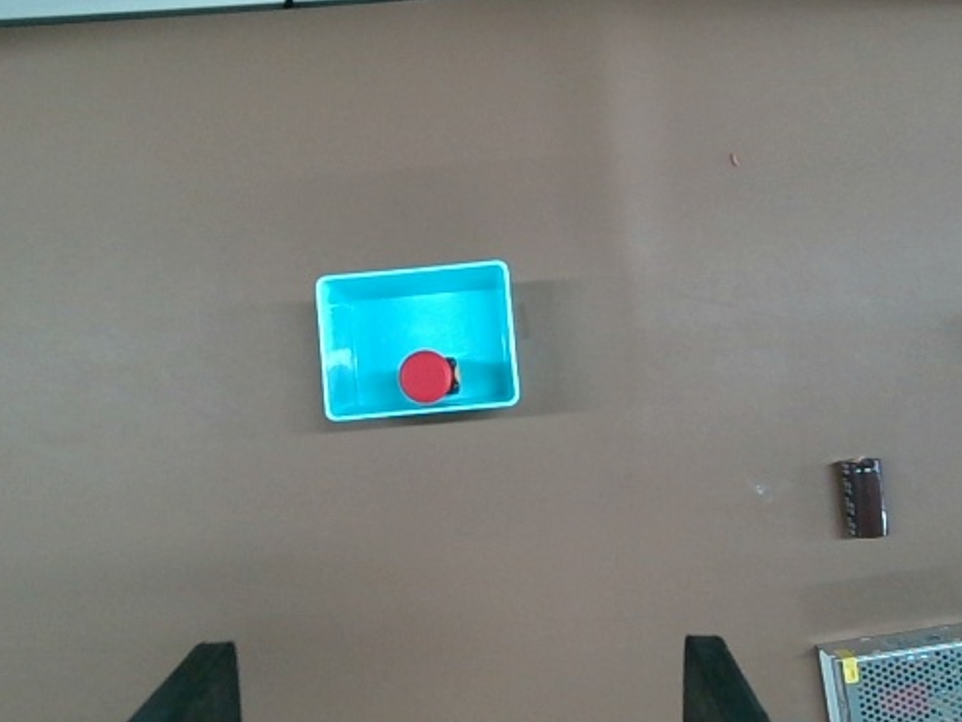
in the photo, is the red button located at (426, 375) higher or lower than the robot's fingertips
Higher.

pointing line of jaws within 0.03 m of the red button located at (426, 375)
Nope.

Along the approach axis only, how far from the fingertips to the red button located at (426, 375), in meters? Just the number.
0.384

